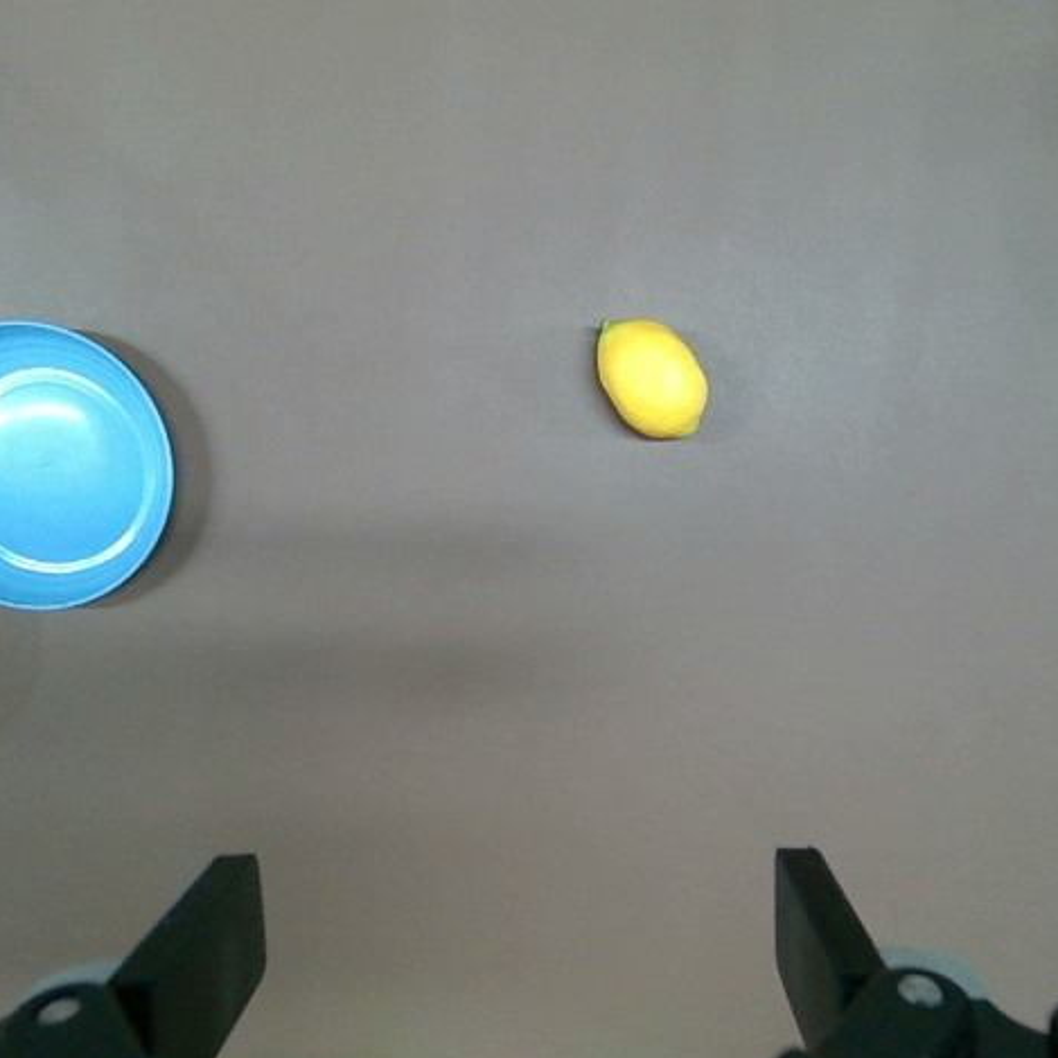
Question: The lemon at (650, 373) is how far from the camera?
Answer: Approximately 54.8 centimetres.

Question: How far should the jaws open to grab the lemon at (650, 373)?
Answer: I'd estimate 6.6 centimetres.

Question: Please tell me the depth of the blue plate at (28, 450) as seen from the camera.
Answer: The depth is 60.3 centimetres.

